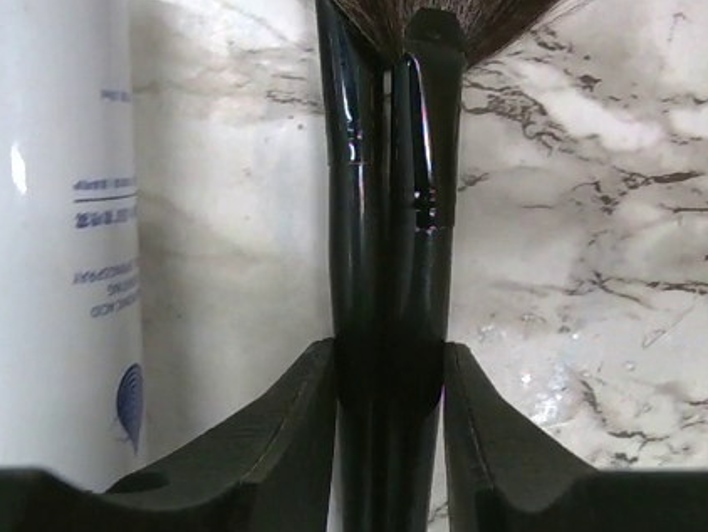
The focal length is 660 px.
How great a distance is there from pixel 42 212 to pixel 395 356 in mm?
71

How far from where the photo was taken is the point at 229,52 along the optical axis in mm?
141

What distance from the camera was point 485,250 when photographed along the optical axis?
154 millimetres

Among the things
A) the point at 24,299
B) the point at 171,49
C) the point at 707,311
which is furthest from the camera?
the point at 707,311

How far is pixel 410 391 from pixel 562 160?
0.213 ft

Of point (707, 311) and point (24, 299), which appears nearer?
point (24, 299)

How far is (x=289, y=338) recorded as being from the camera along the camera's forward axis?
0.153 meters

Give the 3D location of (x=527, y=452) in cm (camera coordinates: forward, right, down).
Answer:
(8.3, 2.3, 2.4)

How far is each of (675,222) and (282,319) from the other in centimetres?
9.9

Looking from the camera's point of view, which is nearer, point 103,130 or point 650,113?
point 103,130

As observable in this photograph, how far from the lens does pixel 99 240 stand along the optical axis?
0.376 ft

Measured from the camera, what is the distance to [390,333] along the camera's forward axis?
140 mm

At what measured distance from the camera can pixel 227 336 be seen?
0.499 ft

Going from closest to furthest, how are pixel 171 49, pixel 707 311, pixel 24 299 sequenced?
pixel 24 299, pixel 171 49, pixel 707 311

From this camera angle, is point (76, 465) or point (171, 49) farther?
point (171, 49)

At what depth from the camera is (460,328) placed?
0.515 feet

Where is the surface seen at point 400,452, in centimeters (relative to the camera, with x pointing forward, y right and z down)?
(14.5, 1.0, 4.1)

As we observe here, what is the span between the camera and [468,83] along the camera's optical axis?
14.7 centimetres

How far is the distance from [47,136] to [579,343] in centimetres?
12.4

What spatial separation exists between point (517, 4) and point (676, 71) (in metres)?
0.044

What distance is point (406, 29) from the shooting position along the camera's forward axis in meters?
0.129

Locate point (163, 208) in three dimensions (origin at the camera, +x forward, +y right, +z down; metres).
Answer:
(0.146, -0.041, -0.012)

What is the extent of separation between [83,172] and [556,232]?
10.3cm
